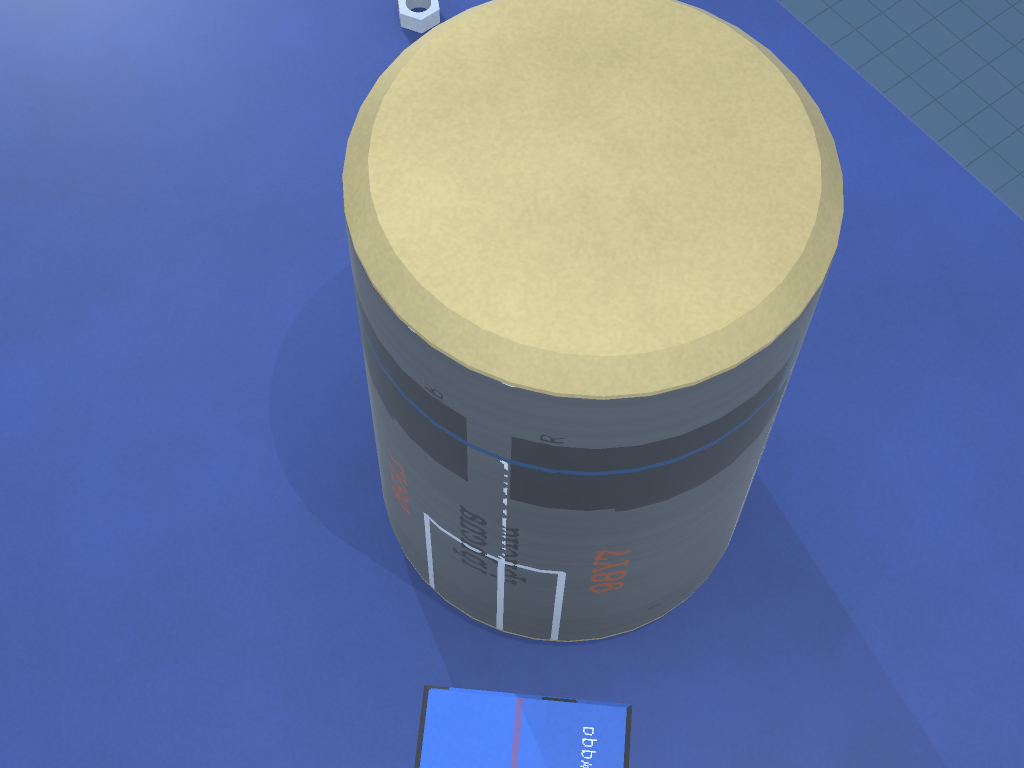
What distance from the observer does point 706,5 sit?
38.4cm

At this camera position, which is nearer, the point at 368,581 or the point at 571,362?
the point at 571,362

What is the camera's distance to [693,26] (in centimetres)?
23.8

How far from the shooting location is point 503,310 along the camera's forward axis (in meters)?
0.213

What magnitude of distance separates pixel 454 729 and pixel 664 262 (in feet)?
0.235

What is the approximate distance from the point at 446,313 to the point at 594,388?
23 millimetres

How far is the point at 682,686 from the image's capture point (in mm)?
302

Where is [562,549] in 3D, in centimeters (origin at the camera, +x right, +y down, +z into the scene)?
(0.8, 2.8, 26.0)

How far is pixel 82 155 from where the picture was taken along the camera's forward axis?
14.15 inches

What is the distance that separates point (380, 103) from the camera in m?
0.230

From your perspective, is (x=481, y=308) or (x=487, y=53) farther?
(x=487, y=53)

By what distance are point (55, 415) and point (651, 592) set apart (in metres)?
0.133

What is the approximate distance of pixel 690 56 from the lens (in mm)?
235

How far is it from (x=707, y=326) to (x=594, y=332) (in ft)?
0.051

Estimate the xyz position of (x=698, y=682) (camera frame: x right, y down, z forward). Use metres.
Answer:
(0.036, 0.058, 0.302)

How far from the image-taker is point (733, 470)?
25.6 cm

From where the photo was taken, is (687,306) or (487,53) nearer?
(687,306)
